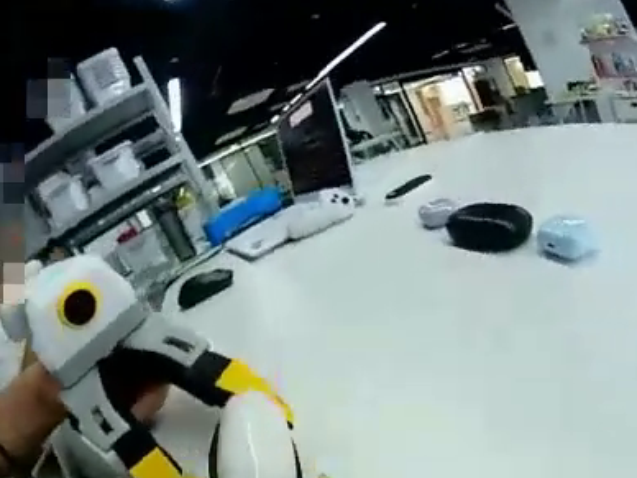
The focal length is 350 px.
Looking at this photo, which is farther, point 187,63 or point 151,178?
point 187,63

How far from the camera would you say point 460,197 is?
0.469m

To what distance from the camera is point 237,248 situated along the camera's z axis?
0.723 m

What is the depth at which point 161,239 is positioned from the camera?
208.8cm

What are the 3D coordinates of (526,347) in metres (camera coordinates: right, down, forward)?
(0.117, 0.051, 0.160)

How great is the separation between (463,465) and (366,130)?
6.178 metres

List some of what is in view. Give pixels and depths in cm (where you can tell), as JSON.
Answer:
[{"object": "black case", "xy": [488, 225], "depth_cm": 28.1}, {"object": "monitor", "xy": [316, 135], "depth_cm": 75.7}, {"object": "blue box", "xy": [242, 214]}]

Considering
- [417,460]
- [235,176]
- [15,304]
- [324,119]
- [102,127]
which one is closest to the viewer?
[417,460]

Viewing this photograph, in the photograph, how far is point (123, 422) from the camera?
0.145m

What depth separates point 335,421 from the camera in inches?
6.59

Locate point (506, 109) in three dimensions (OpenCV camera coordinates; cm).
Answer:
(302.8, -222.5, 472.8)

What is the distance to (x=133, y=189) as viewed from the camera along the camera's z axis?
200.2 centimetres

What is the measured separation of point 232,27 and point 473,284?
3.870 m

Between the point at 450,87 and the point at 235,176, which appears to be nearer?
the point at 450,87

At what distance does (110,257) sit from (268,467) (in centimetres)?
230.9

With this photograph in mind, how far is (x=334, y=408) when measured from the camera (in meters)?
0.179

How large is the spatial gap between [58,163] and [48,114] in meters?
0.420

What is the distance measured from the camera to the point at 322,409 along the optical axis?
18.1 centimetres
